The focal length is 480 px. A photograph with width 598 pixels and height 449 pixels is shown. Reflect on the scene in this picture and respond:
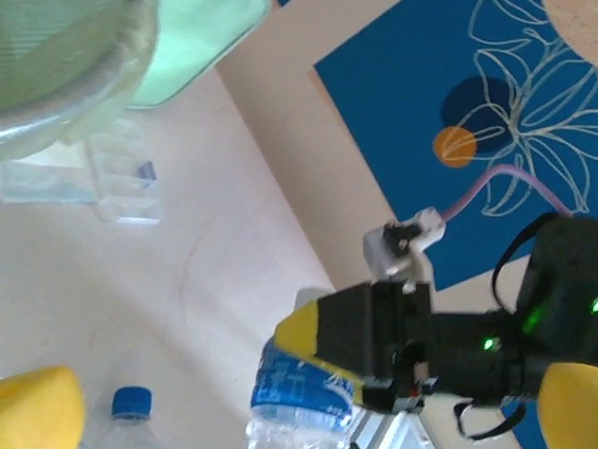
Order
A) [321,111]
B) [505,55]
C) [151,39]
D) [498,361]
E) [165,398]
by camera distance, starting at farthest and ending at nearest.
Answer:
[321,111] > [505,55] > [165,398] > [498,361] > [151,39]

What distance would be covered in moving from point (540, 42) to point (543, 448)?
600 millimetres

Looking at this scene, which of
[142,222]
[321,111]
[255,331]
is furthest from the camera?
[321,111]

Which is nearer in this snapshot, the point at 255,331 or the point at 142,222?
the point at 142,222

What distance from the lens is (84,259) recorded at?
0.452 metres

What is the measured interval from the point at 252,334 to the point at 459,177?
0.379m

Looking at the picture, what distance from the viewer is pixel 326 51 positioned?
760 mm

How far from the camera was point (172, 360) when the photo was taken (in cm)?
48.0

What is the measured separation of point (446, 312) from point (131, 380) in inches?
11.31

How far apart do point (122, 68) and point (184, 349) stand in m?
0.376

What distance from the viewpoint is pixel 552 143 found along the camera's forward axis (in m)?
0.643

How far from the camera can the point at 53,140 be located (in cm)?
15.9

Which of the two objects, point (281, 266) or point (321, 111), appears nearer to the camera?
point (281, 266)

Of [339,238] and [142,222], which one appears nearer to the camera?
[142,222]

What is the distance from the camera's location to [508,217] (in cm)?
69.0

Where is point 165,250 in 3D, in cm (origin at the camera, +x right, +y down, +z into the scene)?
(-14.8, 2.9, 53.5)

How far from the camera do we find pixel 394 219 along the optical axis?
768mm

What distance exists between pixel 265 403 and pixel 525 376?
160mm

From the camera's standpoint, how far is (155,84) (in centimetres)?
54.9

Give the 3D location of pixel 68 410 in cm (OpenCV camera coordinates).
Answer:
(-4.3, 3.5, 9.1)

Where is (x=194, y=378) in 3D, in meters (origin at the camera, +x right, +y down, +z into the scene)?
(-0.106, 0.157, 0.491)

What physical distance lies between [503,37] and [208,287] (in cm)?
51.3

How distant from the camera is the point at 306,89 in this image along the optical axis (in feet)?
2.586
